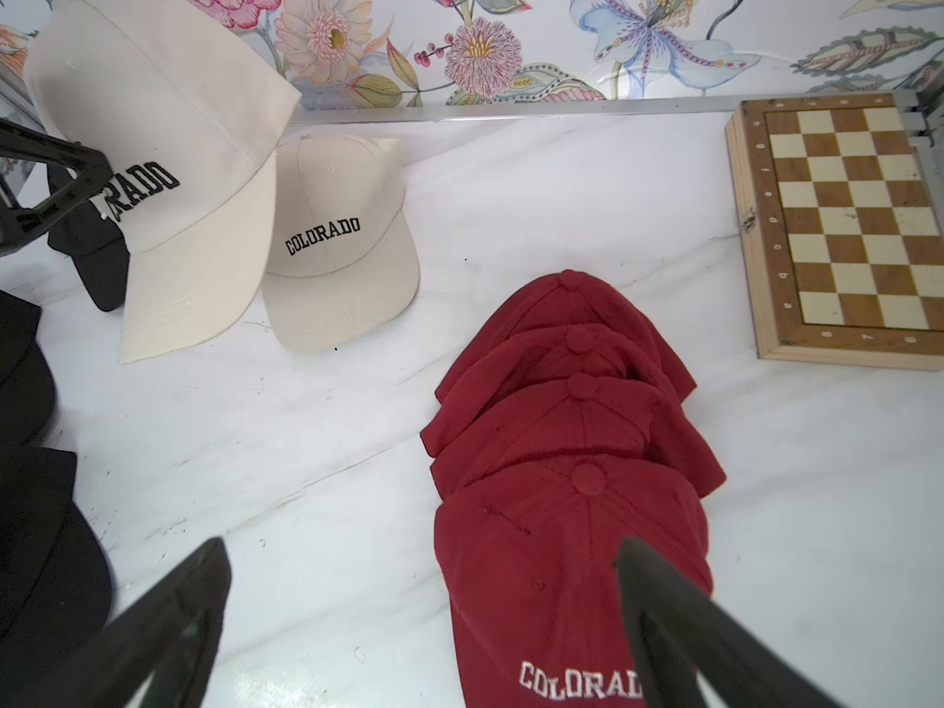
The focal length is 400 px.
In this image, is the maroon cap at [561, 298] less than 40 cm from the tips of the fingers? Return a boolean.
true
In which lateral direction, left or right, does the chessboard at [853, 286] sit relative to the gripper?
Should be right.
